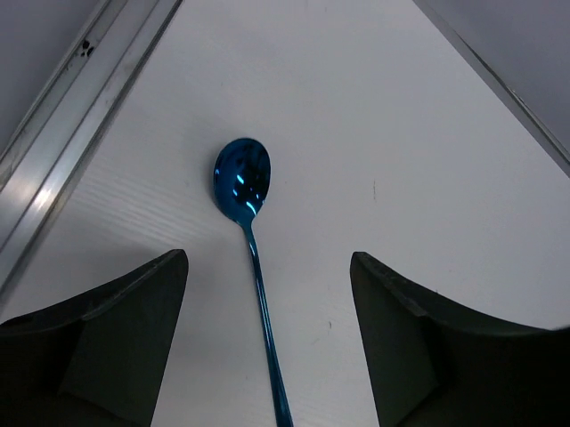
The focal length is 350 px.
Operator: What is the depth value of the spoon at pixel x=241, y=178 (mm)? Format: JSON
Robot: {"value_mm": 212}
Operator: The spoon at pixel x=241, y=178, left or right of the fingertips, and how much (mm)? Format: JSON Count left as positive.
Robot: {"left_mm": 19}
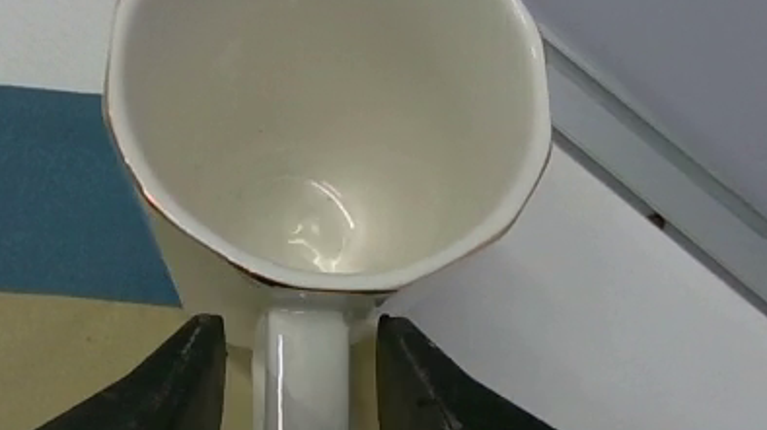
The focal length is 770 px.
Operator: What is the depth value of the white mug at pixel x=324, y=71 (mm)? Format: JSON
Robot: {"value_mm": 176}
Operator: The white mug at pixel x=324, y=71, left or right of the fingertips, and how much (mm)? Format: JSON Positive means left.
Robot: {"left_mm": -6}
